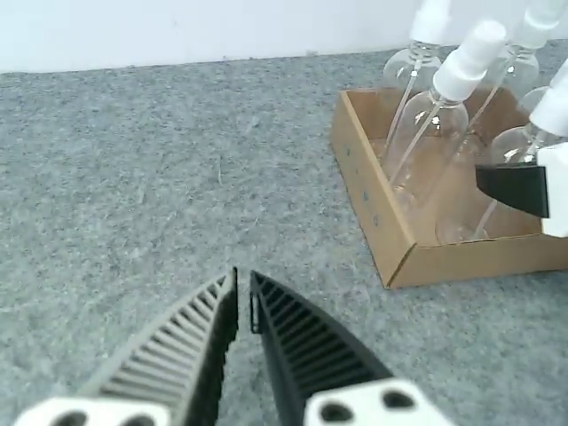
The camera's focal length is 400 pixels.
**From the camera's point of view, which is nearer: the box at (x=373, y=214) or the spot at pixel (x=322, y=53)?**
the box at (x=373, y=214)

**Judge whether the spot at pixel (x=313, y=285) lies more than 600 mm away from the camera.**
no

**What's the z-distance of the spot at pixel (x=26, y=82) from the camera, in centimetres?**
about 39.9 cm

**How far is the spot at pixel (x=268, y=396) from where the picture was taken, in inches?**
about 9.0 in

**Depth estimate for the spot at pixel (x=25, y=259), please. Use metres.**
about 0.278 m

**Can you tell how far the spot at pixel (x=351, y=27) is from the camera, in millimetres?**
about 490 mm

